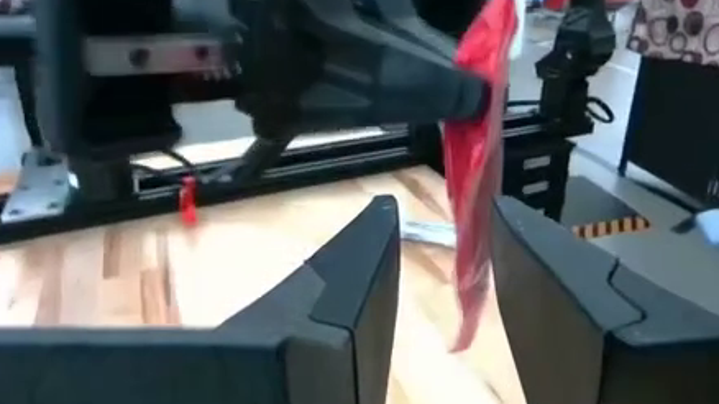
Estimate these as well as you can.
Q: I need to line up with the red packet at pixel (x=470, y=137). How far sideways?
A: Right 1.1 cm
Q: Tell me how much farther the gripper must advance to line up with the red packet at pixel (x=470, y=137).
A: Roughly 4.7 cm
